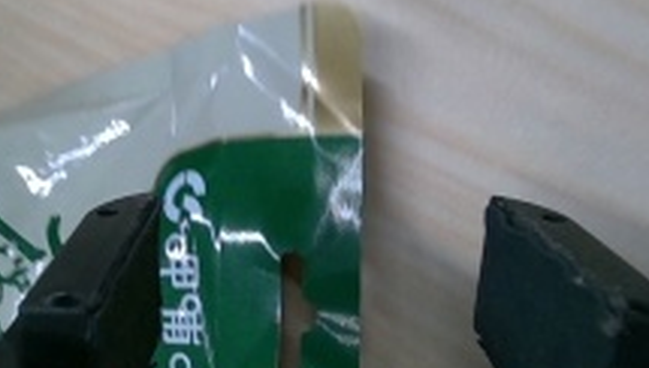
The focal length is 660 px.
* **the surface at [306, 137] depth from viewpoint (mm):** 131
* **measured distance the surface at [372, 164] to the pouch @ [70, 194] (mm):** 73
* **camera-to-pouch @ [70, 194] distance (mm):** 154
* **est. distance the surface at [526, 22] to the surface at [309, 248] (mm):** 66
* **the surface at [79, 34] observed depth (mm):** 180
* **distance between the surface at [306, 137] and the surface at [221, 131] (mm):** 20
